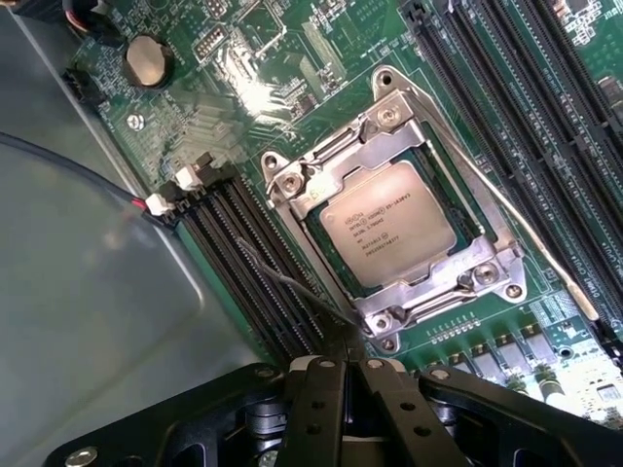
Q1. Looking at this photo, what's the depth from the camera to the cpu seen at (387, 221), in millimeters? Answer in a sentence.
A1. Looking through the camera, the cpu seen at (387, 221) is about 148 mm away.

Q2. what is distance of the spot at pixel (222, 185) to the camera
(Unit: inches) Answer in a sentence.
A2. In camera coordinates, the spot at pixel (222, 185) has a depth of 6.5 in.

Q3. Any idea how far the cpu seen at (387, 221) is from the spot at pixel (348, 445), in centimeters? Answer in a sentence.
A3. Measured in 3D, the distance from the cpu seen at (387, 221) to the spot at pixel (348, 445) is 8.8 cm.

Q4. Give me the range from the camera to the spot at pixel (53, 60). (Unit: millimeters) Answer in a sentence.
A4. The camera sees the spot at pixel (53, 60) at a depth of 178 mm.

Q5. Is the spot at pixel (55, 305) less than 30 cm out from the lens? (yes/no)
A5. Yes.

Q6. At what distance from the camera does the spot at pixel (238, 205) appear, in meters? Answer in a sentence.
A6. The distance from the camera to the spot at pixel (238, 205) is 0.172 m.

